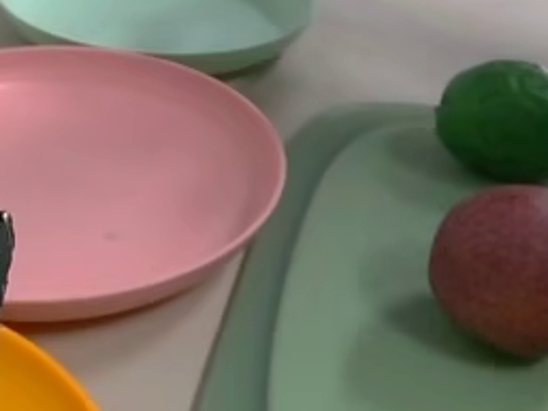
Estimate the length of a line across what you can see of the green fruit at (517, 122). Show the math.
Physical size ≈ 5.4 cm
Endpoints: (490, 177), (545, 68)
Size in pixels = √((545 − 490)² + (177 − 68)²) = 122 px
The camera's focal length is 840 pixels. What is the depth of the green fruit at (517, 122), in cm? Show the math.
Depth = focal length × physical size / size in pixels = 840 × 5.4 / 122 = 37.2 cm
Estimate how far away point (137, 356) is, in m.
0.280
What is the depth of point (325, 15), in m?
0.549
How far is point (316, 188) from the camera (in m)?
0.366
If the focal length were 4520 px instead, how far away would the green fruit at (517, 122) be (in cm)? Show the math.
Depth = focal length × physical size / size in pixels = 4520 × 5.4 / 122 = 200.1 cm
